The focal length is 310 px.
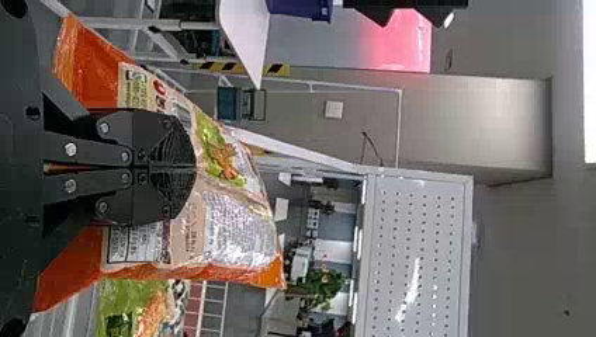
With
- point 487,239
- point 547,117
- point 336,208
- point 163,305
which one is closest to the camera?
point 163,305

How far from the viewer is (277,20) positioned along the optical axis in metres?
2.528

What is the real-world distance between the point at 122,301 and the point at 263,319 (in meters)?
6.326

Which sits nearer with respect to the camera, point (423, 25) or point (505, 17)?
point (423, 25)

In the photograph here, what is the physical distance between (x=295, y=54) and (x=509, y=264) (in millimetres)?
2425

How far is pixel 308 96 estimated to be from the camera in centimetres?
227.0

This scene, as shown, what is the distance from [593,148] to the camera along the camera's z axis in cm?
174.2

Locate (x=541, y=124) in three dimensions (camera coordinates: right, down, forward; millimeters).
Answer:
(1695, -300, 2095)

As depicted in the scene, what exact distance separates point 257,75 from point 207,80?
0.982 metres

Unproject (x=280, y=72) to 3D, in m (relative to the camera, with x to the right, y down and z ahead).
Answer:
(-0.138, -0.739, 2.364)

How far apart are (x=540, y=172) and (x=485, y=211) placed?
88.1 cm

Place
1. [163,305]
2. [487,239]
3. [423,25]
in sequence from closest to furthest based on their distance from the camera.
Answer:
[163,305] < [423,25] < [487,239]

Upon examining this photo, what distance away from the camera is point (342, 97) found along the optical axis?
2253 mm

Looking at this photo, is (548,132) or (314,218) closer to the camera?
(548,132)

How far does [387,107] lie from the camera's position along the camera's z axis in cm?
222.4

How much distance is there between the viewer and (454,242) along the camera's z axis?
1.793ft

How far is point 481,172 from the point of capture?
2.264m

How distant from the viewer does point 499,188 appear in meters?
2.658

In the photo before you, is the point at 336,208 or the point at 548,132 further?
the point at 336,208

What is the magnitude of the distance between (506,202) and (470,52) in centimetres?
196.1

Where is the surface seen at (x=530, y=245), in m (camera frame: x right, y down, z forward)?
(1.697, 0.569, 2.199)

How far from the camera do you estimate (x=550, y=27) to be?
7.349 ft

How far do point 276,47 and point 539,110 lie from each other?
2.002 metres
